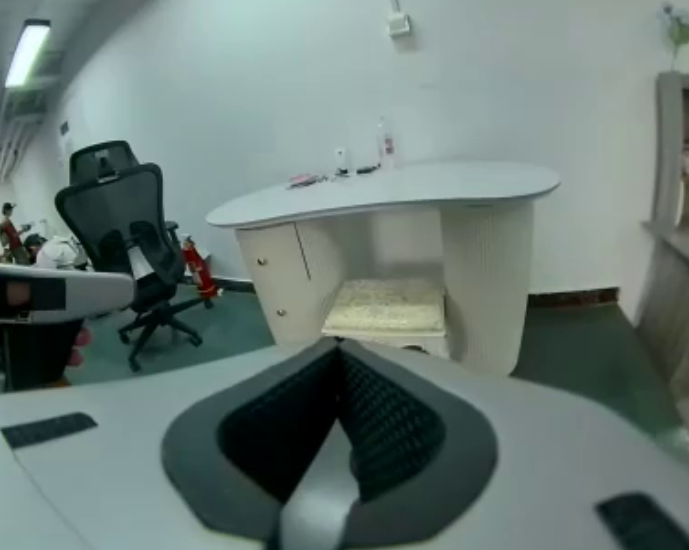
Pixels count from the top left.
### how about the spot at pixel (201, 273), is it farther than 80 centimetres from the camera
yep

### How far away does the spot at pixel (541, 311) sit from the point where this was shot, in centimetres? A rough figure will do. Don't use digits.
one hundred twenty centimetres

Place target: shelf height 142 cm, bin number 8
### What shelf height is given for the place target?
142 cm

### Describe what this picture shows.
A wide-angle view from a gripper shows a room with a green floor, a curved white desk against a pale wall, a black office chair and a red fire extinguisher.

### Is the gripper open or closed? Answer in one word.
Closed

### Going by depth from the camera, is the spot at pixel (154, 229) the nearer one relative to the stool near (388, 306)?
nope

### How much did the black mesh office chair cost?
Can't tell from the photo

